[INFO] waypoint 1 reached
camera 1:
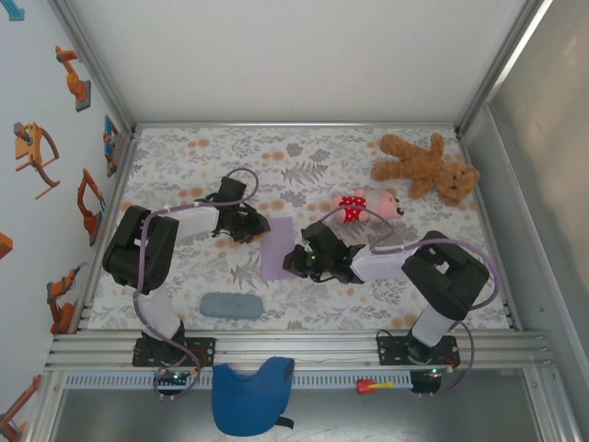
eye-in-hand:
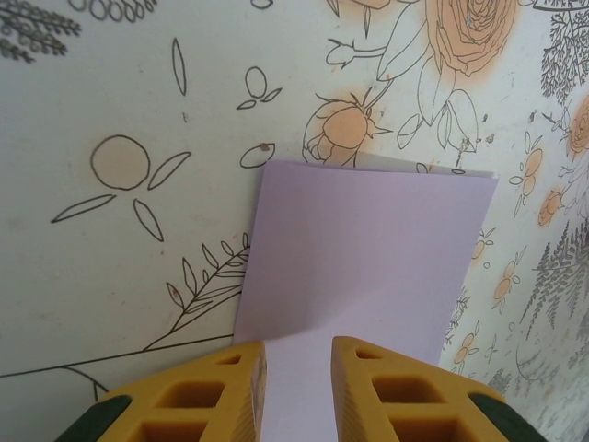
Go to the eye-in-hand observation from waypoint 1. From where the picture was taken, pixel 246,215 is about 0.077 m away.
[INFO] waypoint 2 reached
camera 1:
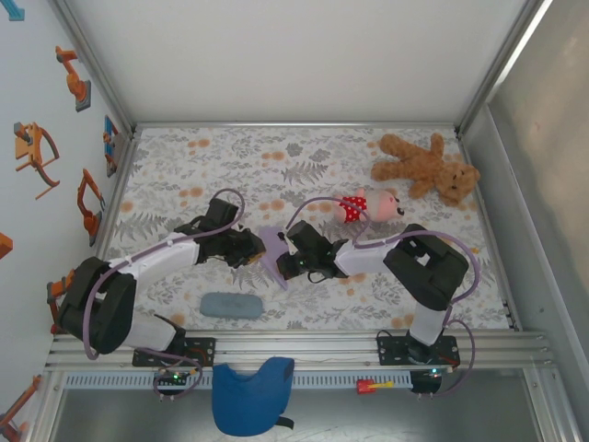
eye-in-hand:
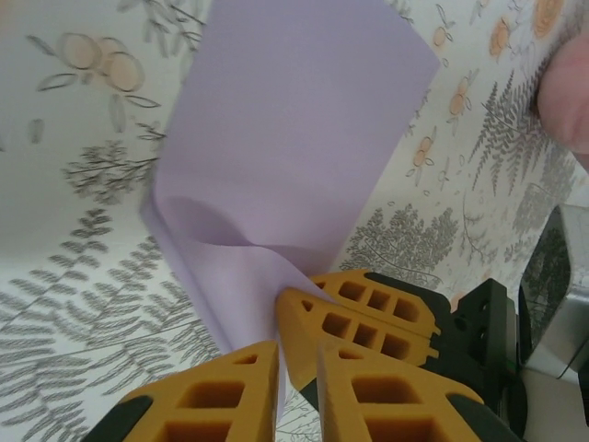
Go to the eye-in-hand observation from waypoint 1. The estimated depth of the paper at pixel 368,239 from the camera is 0.101 m.
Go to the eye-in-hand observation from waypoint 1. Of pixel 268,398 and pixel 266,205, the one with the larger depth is pixel 268,398.
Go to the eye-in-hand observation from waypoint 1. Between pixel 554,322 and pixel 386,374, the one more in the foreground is pixel 386,374.
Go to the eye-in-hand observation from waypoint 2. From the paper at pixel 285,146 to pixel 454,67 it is 0.109 m.
